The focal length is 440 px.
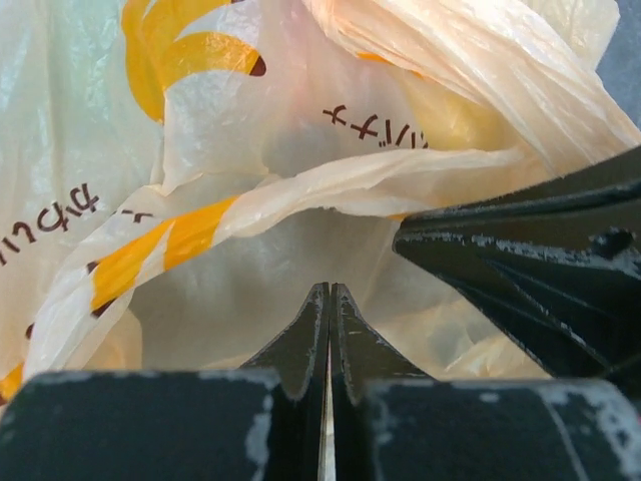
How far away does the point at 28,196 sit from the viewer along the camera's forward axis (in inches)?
5.64

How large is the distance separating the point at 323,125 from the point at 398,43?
39mm

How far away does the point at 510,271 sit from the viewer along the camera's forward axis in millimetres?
134

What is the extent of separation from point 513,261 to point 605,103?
62mm

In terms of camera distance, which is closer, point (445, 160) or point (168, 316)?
point (445, 160)

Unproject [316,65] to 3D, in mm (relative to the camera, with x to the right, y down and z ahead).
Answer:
(-1, -62, 155)

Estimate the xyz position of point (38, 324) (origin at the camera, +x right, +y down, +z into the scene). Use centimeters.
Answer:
(-7.4, 2.2, 11.6)

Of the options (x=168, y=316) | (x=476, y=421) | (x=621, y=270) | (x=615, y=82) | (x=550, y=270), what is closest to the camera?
(x=476, y=421)

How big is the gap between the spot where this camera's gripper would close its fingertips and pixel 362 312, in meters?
0.077

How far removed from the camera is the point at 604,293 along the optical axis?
11.7cm

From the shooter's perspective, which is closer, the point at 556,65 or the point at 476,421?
the point at 476,421

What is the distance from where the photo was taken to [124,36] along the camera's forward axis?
0.152 m

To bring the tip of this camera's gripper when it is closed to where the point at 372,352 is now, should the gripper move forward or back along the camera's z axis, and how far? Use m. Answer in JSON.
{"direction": "back", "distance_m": 0.061}

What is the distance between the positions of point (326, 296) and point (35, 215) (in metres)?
0.098

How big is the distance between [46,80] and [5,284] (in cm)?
6.8

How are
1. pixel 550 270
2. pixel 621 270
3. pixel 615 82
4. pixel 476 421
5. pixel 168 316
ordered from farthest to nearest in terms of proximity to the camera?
pixel 615 82 → pixel 168 316 → pixel 550 270 → pixel 621 270 → pixel 476 421

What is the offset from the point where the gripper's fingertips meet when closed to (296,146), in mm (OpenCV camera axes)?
(-12, -55, 17)

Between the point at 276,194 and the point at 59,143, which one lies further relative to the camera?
the point at 59,143

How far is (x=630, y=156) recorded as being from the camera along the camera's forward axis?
11.0cm

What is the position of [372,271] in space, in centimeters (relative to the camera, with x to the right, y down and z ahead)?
(2.6, 1.6, 22.1)

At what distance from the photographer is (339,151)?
0.548 feet

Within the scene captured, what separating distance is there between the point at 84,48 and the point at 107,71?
11 millimetres

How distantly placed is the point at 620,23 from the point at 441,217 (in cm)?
24.5

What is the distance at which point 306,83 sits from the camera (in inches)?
6.21

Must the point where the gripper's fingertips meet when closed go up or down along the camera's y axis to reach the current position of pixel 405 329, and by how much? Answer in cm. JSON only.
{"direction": "down", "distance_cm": 2.7}

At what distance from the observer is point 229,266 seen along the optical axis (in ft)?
0.692

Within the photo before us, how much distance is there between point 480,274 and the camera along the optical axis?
144 mm
